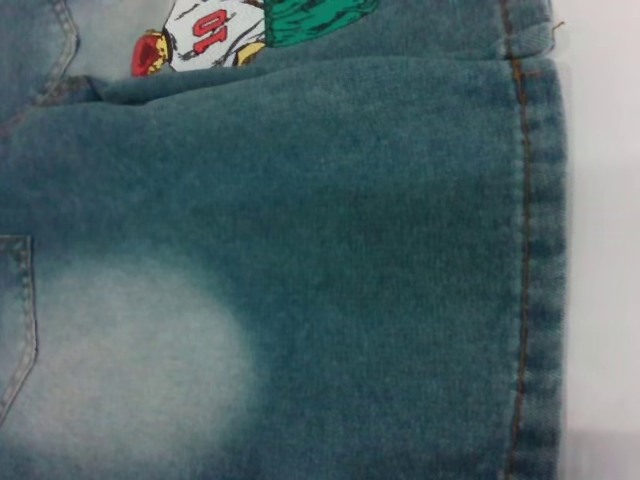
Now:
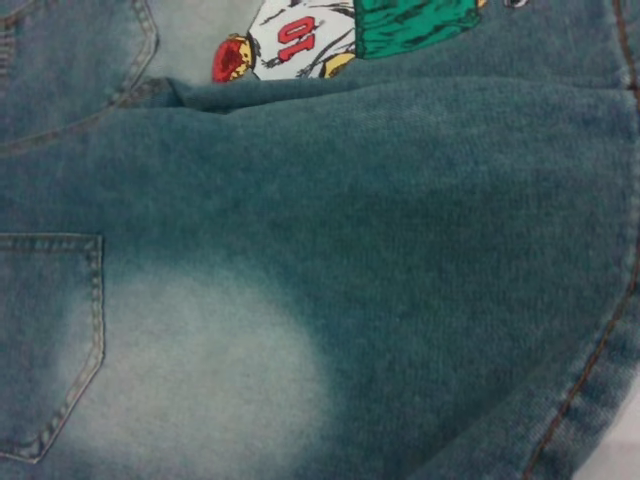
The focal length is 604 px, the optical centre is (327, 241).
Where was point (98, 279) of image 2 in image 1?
[28, 278]
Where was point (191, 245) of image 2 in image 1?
[117, 237]
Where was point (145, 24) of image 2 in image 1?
[66, 26]
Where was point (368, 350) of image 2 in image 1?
[288, 323]
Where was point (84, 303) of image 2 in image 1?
[16, 303]
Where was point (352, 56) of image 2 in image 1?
[262, 45]
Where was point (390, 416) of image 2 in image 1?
[311, 383]
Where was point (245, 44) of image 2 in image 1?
[161, 39]
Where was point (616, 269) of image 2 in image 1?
[506, 228]
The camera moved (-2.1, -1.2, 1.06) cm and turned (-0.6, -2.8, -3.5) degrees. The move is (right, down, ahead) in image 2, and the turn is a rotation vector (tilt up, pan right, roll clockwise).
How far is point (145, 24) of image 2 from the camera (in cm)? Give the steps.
Same point in image 1: (66, 26)
Lens distortion: small
With the camera's turn undone = (66, 26) rotated by (0.6, 2.8, 3.5) degrees = (113, 9)
Disparity in x = 113 - 145 = -32 px
Pixels from centre = 113 - 327 = -214 px
Depth = (focal length · move right - pixels from centre · move ahead) / disparity = (604 · (-2.1) - (-214) · 1.06) / (-32) = (-1268.4 - (-226.84)) / (-32) = -1041.56 / (-32) = 32.5 cm
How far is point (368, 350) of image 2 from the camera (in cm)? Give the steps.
Same point in image 1: (288, 323)
Lens distortion: small
With the camera's turn undone = (288, 323) rotated by (0.6, 2.8, 3.5) degrees = (313, 315)
Disparity in x = 313 - 368 = -55 px
Pixels from centre = 313 - 327 = -14 px
Depth = (focal length · move right - pixels from centre · move ahead) / disparity = (604 · (-2.1) - (-14) · 1.06) / (-55) = (-1268.4 - (-14.84)) / (-55) = -1253.56 / (-55) = 22.8 cm
